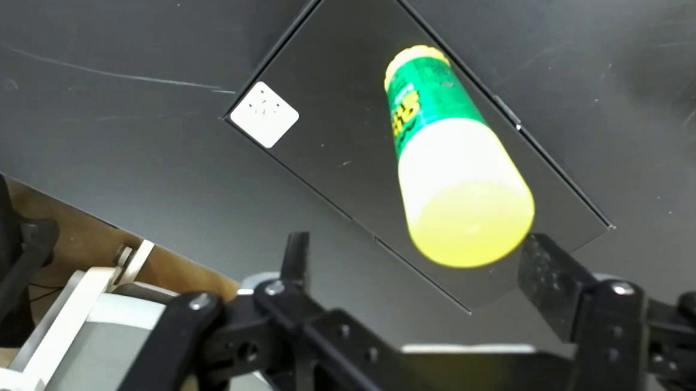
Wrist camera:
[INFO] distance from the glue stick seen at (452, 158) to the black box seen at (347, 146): 11.6 centimeters
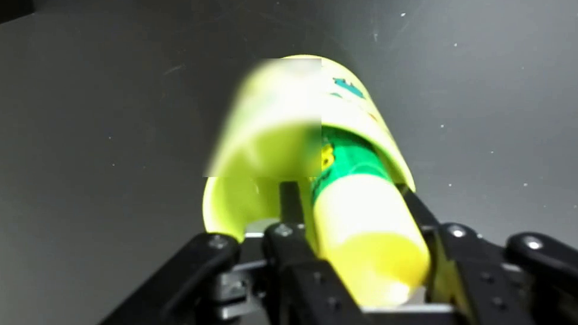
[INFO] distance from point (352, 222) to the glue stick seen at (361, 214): 0.4 centimeters
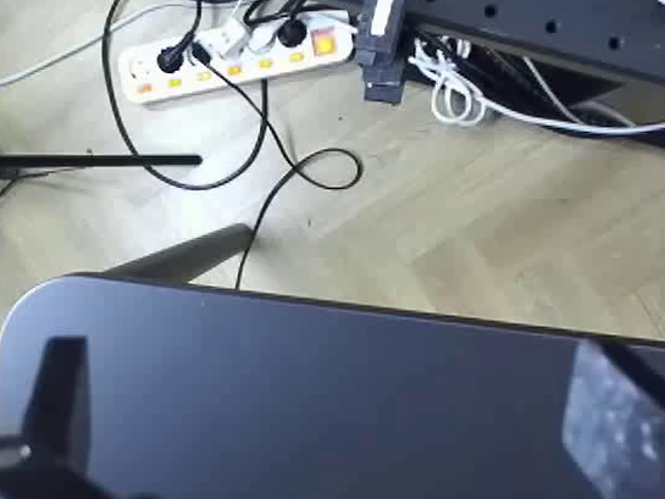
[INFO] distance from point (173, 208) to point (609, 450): 158.0 centimeters
